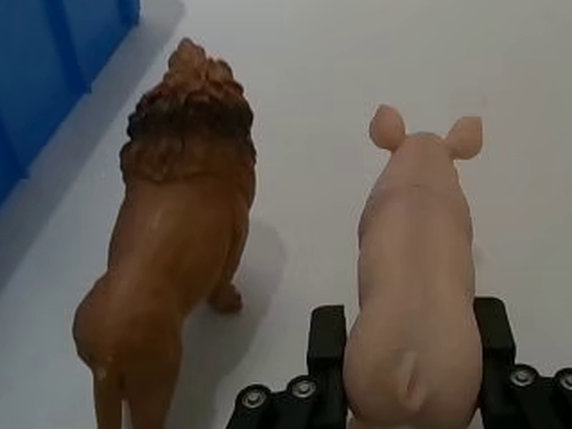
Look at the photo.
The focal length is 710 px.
What's the distance to the pale pink pig @ (416, 255) from the camera position? (in m) Answer in a sentence.
Answer:
The pale pink pig @ (416, 255) sits about 0.160 m away.
The brown lion @ (174, 236) — depth? (in m) Tell me briefly.
Answer:
Depth: 0.171 m.
Pixel (501, 144) vs pixel (486, 365): how much deeper into the scene is the first? (in m) Answer in a sentence.
Answer:
Pixel (501, 144) is 0.106 m farther back.
Depth to pixel (167, 424), please. (in m) Answer in a sentence.
Answer:
I'd say 0.194 m.
How much distance separates the camera from pixel (452, 70)? (in m) Tell me briefly.
Answer:
About 0.290 m from the camera.
